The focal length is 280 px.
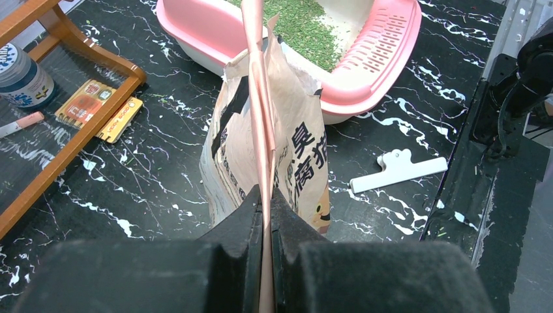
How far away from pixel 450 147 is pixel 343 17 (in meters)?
0.30

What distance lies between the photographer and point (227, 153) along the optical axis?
180mm

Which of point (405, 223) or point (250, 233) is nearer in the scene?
point (250, 233)

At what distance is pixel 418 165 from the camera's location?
0.41m

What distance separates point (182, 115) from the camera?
0.44m

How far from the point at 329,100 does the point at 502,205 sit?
0.29 metres

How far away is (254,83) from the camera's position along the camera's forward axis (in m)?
0.12

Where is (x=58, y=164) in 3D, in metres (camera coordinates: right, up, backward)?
(-0.287, -0.007, -0.376)

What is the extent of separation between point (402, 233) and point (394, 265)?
1.288 ft

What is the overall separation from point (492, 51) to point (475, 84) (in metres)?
0.09

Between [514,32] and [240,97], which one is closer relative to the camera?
[240,97]

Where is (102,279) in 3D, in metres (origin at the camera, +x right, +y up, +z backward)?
(-0.018, -0.013, -0.030)

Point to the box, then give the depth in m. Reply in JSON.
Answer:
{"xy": [372, 72], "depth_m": 0.369}

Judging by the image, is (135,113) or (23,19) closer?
(23,19)

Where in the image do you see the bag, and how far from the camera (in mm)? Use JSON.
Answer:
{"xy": [303, 156], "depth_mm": 223}

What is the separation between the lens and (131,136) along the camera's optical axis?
0.42 metres

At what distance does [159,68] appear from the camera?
18.55 inches

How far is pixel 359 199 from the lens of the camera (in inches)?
15.53

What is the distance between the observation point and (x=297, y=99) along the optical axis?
0.660ft
